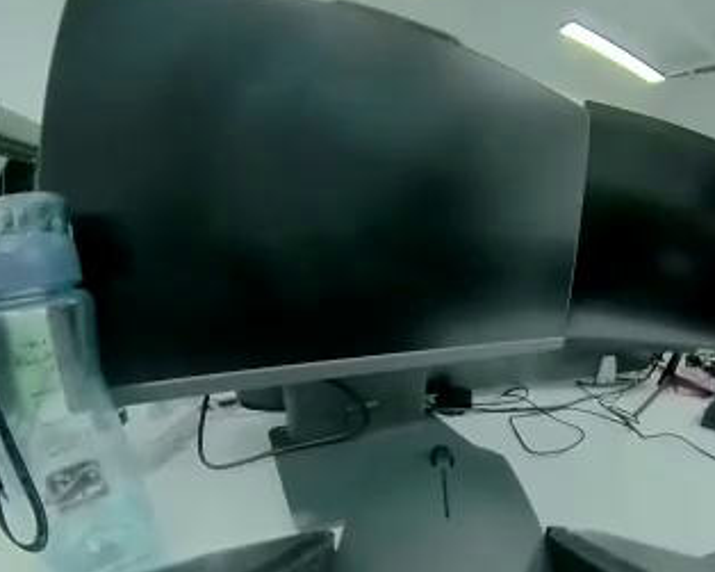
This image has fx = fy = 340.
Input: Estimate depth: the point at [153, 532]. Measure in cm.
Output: 19.9 cm.
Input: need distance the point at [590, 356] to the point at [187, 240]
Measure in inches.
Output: 25.4 in.
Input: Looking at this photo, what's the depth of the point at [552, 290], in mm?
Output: 387 mm.
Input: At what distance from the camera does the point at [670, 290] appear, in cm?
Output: 41.2 cm.
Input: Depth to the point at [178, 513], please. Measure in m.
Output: 0.257 m.
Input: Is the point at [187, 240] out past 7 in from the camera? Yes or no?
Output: Yes.
